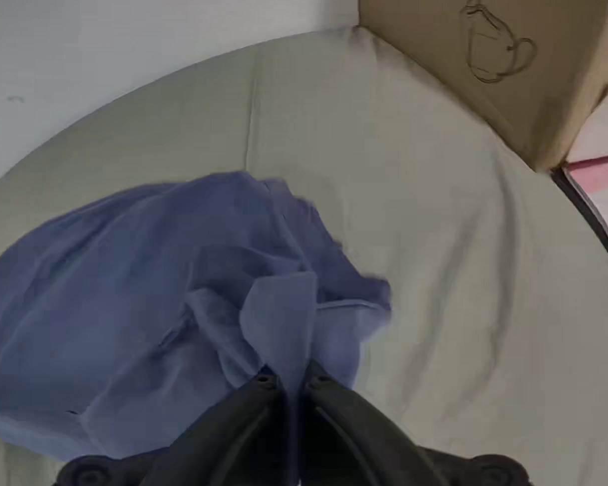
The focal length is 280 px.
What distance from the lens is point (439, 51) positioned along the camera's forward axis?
1.232 feet

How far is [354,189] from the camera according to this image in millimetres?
292

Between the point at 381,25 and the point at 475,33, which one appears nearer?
the point at 475,33

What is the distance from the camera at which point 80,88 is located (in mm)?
493

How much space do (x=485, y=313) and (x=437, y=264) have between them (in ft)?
0.20

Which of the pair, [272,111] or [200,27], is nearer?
[272,111]

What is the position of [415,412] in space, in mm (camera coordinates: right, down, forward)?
(85, 127, 179)

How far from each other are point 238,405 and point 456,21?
513mm

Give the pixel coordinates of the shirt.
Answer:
[121, 310]

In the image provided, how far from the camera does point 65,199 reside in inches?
14.54

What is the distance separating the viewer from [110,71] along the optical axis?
498 mm

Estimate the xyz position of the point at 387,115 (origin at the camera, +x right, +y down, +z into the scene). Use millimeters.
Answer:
(116, -176, 357)

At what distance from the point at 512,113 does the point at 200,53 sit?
25.66 inches

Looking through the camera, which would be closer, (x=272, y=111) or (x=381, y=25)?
(x=272, y=111)

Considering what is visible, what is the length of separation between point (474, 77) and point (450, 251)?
11.55 inches

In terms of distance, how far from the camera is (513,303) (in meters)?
0.21

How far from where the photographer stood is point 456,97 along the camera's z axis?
0.38 meters

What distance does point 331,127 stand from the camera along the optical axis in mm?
352
